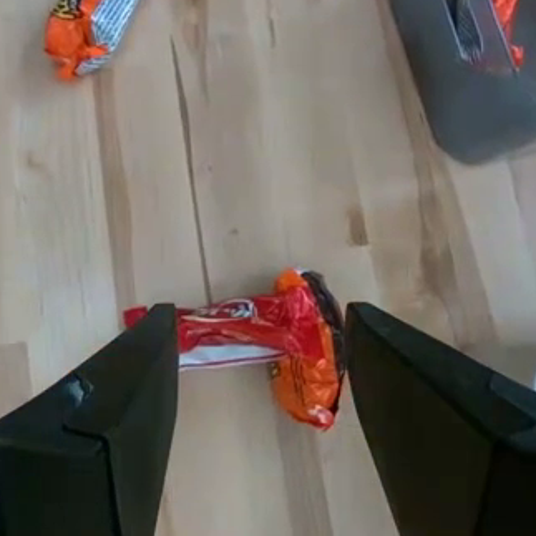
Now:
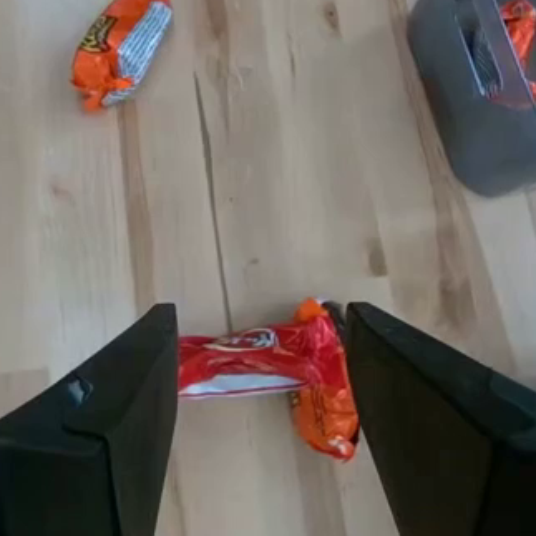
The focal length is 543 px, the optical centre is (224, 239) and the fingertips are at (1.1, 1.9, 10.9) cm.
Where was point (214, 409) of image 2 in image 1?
[194, 380]
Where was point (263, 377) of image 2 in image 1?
[241, 348]
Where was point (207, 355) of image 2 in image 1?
[186, 326]
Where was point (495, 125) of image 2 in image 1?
[477, 91]
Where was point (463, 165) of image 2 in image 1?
[445, 132]
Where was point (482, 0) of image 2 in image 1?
out of view
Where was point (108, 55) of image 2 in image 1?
[81, 22]
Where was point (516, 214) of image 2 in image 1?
[499, 182]
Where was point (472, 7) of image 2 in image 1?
out of view
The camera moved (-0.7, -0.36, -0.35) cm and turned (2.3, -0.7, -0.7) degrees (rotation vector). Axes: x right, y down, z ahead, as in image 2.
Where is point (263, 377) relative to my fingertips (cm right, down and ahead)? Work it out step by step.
Match in image 1: (241, 348)
Lens distortion: small, but there's too little parallax to triangulate reliably
Depth by eye ≈ 24.4 cm
Right of the camera = (x - centre x) × depth / focal length = (263 - 224) × 24.4 / 543 = 1.8 cm
Down from the camera = (y - centre y) × depth / focal length = (377 - 239) × 24.4 / 543 = 6.2 cm
Offset = (right, down, depth) - fingertips = (1.8, 6.2, 24.4) - (1.1, 1.9, 10.9) = (0.7, 4.3, 13.5) cm
Between the fingers? no
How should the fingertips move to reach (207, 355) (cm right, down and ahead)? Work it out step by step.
Match in image 1: (186, 326)
Lens distortion: small
Corrected for the turn = (186, 326) rotated by (-2.3, 0.7, 0.7) degrees = (191, 348)
Disparity in x = 191 - 207 = -16 px
Pixels from centre = 191 - 224 = -33 px
Depth = (focal length × move right - pixels from centre × move ahead) / disparity = (543 × (-0.7) - (-33) × (-0.35)) / (-16) = (-380.1 - 11.55) / (-16) = -391.65 / (-16) = 24.5 cm
Right of the camera = (x - centre x) × depth / focal length = (207 - 224) × 24.5 / 543 = -0.8 cm
Down from the camera = (y - centre y) × depth / focal length = (355 - 239) × 24.5 / 543 = 5.2 cm
Offset = (right, down, depth) - fingertips = (-0.8, 5.2, 24.5) - (1.1, 1.9, 10.9) = (-1.9, 3.3, 13.6) cm
Between the fingers? no
